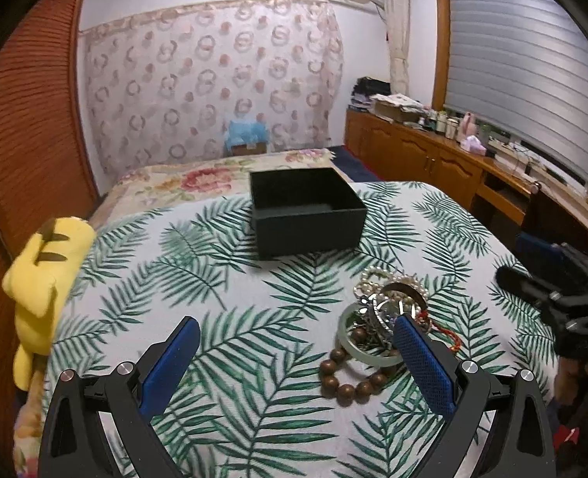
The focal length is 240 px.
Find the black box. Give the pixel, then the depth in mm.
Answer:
(309, 218), 251 mm

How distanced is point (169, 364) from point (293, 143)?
226.6 centimetres

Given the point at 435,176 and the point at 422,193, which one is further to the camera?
the point at 435,176

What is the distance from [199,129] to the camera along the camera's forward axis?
5.952 ft

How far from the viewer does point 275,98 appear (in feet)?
6.119

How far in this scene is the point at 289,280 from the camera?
0.819 ft

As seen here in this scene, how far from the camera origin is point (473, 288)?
237 mm

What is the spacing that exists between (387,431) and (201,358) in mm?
162

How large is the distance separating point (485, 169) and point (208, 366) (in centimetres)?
143.0

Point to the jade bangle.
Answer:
(365, 349)

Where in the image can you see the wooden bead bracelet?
(348, 378)

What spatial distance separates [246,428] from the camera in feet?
0.428

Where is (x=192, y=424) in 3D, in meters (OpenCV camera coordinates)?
(-0.077, 0.137, 0.127)

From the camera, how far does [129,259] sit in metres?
0.266

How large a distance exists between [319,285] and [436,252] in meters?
0.181

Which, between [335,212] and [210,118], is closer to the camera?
[335,212]

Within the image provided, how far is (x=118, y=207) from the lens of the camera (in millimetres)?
830

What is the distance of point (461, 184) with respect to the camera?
3.705ft

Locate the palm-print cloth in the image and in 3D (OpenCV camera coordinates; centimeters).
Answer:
(227, 296), at (-6.7, 5.8, 23.0)

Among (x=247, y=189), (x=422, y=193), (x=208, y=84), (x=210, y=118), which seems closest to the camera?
(x=422, y=193)

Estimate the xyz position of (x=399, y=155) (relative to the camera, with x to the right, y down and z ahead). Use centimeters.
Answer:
(78.5, -63.5, 159.9)
